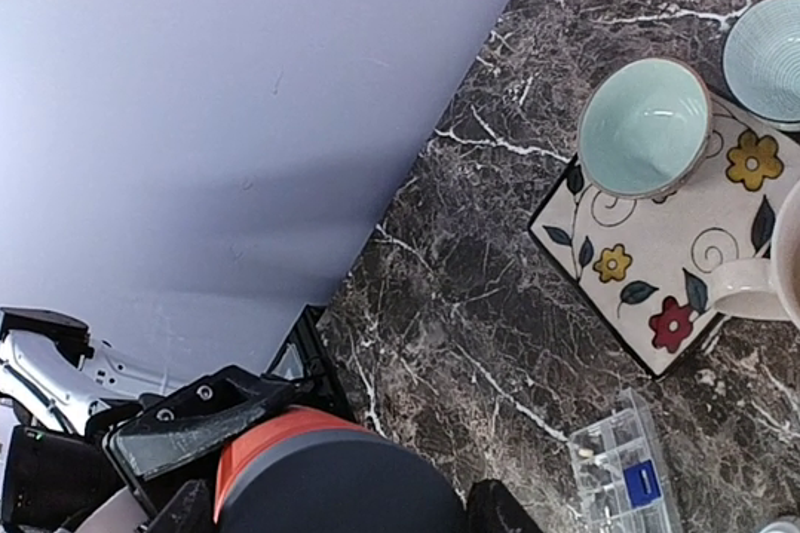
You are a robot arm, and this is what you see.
If someone accidentally deleted half the image and the part of the flowered plate at pixel x=640, y=259 vanished, which half went, right or left?
right
If the teal bowl at pixel x=646, y=118 were slid sideways to the farther side edge of the photo, which edge would it reach, right or left?
left
